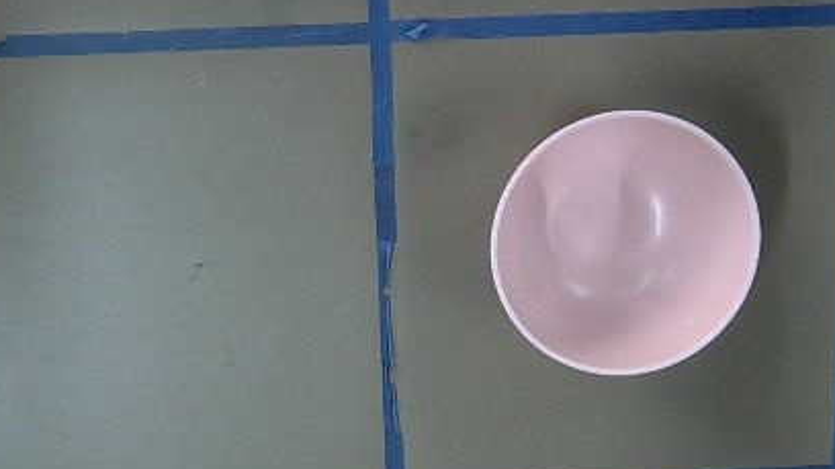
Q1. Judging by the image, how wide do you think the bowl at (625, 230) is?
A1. About 11.7 cm across.

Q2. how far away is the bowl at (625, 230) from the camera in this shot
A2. About 46.6 cm.

